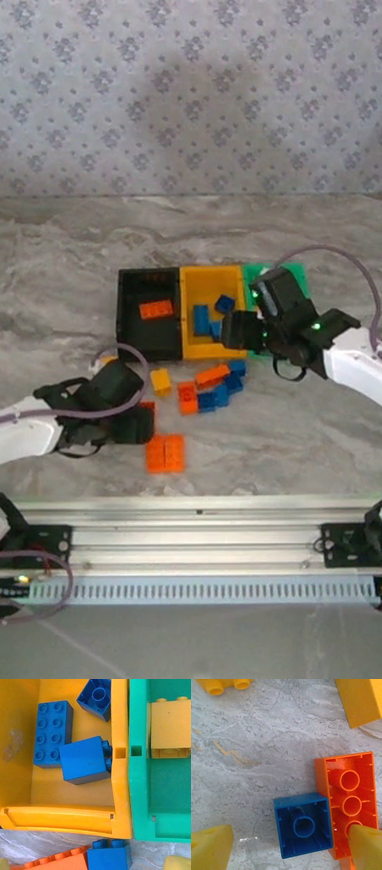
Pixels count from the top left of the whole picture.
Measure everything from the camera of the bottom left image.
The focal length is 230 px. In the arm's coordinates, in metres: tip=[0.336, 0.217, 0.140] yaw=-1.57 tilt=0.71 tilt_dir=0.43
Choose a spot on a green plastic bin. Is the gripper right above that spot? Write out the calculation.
Green plastic bin: pixel (177, 802)
Where the gripper would land: (127, 847)
Offset right in the image ≈ 0.041 m
Offset up in the image ≈ 0.036 m
Image right, in the arm's axes = (cos(yaw), sin(yaw)) = (cos(-1.57), sin(-1.57)) = (0.001, -1.000)
Image up, in the arm's axes = (-sin(yaw), cos(yaw)) = (1.000, 0.001)
Move = offset right * image right + offset up * image up = 0.041 * (0.001, -1.000) + 0.036 * (1.000, 0.001) = (0.036, -0.041) m
New position = tip + move = (0.336, 0.217) + (0.036, -0.041) = (0.372, 0.176) m
Length of the move = sqrt(0.036^2 + (-0.041)^2) = 0.055 m
Lined up (within 0.02 m)? 0.055 >= 0.02, so no
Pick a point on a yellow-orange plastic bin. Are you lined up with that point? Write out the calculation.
Yellow-orange plastic bin: pixel (65, 817)
Where the gripper would land: (127, 847)
Offset right in the image ≈ -0.045 m
Offset up in the image ≈ 0.025 m
Image right, in the arm's axes = (cos(yaw), sin(yaw)) = (cos(-1.57), sin(-1.57)) = (0.001, -1.000)
Image up, in the arm's axes = (-sin(yaw), cos(yaw)) = (1.000, 0.001)
Move = offset right * image right + offset up * image up = -0.045 * (0.001, -1.000) + 0.025 * (1.000, 0.001) = (0.025, 0.045) m
New position = tip + move = (0.336, 0.217) + (0.025, 0.045) = (0.361, 0.262) m
Length of the move = sqrt(0.025^2 + 0.045^2) = 0.051 m
Lined up (within 0.02 m)? 0.051 >= 0.02, so no
